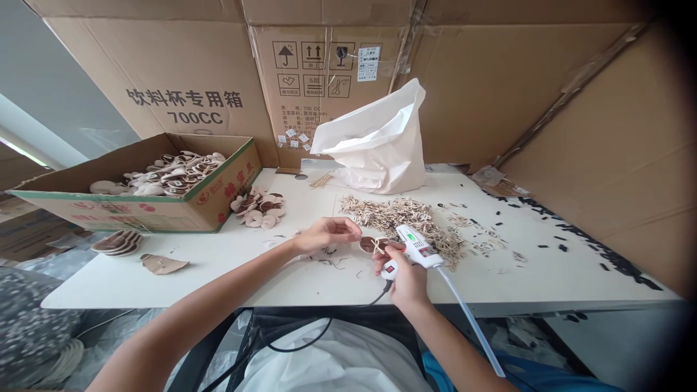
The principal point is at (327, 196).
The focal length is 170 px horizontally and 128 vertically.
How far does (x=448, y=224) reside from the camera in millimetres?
493

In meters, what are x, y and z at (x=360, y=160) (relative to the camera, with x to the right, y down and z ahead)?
(0.099, -0.145, 0.520)

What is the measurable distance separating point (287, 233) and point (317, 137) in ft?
1.273

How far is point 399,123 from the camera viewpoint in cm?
38.2

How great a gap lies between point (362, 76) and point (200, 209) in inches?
23.34

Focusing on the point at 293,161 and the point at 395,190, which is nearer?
the point at 395,190

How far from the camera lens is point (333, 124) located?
0.502m

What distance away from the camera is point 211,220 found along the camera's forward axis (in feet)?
1.342

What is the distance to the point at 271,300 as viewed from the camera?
12.37 inches

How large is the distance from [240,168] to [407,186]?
1.804 feet

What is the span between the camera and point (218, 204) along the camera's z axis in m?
0.427

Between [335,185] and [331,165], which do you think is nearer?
[335,185]

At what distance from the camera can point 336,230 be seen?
401 mm

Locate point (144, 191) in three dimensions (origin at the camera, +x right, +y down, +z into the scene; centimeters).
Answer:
(-40.9, -1.4, 38.8)

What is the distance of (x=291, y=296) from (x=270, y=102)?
67.6 cm

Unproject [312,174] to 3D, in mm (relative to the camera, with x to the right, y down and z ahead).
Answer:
(-60, -119, 699)

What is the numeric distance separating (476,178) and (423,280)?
0.679 meters

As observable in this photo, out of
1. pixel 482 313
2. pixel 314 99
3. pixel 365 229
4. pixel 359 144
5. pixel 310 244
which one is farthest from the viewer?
pixel 482 313

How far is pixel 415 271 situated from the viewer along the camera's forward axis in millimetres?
294

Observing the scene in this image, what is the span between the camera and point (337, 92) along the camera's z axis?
0.494 meters

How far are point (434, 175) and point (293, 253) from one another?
27.82 inches

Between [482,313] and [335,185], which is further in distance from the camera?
[482,313]

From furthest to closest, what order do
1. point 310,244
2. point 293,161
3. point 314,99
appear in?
1. point 293,161
2. point 314,99
3. point 310,244
